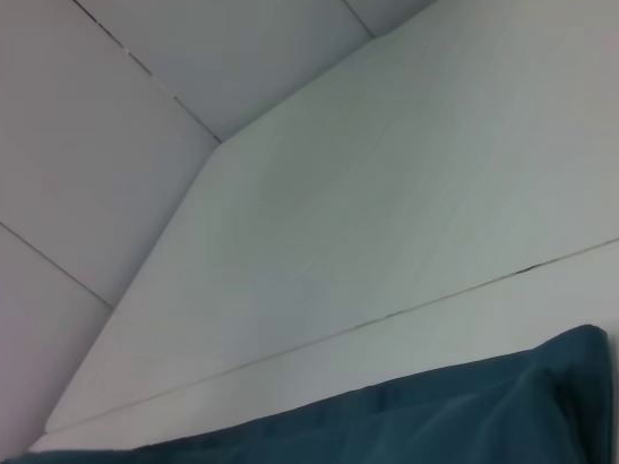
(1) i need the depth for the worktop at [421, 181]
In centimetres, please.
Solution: 59.5 cm.
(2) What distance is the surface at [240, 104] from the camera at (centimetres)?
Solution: 118.3 cm.
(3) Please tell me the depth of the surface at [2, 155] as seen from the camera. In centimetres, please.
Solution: 95.9 cm.
